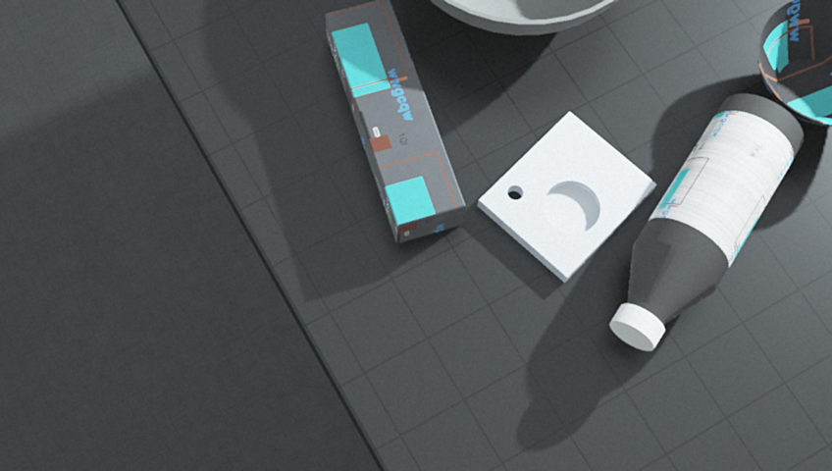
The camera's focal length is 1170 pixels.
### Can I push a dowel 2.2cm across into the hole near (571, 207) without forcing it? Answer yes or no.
Yes.

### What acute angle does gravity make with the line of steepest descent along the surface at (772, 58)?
35°.

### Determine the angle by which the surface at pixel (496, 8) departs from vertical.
77°.

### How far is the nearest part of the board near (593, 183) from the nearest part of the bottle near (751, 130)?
1.3cm.

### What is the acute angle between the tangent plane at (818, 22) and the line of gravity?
32°.

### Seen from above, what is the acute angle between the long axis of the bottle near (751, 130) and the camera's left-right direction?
57°.

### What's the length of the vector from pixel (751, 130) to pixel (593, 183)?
10.4cm.

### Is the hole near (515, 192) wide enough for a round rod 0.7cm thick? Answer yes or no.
Yes.

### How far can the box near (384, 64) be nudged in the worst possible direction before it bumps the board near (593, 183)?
1.4cm.

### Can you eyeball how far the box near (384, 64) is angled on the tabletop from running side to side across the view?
72°.

